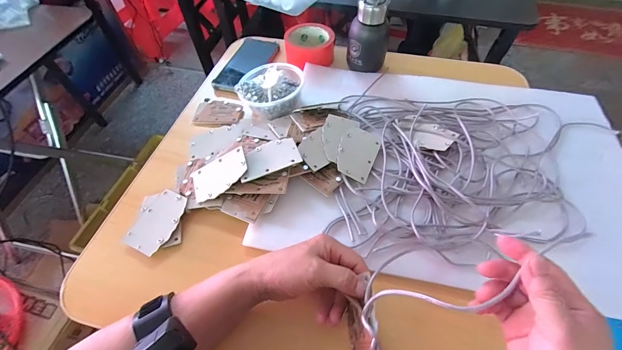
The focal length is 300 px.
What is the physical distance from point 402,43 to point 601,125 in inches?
34.85

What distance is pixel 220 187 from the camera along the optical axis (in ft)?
1.306

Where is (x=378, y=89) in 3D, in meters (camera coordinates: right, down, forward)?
(0.120, -0.152, 0.527)

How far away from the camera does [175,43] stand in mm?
1802

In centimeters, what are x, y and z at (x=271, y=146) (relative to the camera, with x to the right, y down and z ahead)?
(-5.6, -4.1, 42.2)

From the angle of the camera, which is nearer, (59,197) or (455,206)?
(455,206)

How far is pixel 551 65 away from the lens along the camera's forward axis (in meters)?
1.699

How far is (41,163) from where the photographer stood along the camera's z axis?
1321 mm

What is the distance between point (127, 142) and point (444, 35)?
57.61 inches

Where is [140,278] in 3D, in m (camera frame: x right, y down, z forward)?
(-0.211, 0.129, 0.366)

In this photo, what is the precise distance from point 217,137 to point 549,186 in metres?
0.487

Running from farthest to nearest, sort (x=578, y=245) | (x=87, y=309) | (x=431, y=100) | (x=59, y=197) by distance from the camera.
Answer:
(x=59, y=197), (x=431, y=100), (x=578, y=245), (x=87, y=309)

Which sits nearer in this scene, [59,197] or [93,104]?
[59,197]

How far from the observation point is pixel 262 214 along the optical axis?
391 mm

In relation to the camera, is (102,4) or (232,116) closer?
(232,116)

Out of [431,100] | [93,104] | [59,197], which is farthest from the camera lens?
[93,104]

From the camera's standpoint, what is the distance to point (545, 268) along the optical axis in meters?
0.236

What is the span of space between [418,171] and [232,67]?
42.2 cm

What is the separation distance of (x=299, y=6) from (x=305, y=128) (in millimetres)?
362

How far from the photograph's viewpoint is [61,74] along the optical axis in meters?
1.251

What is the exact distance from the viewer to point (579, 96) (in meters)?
0.501

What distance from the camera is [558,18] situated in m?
1.924

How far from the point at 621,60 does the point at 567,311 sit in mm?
2285
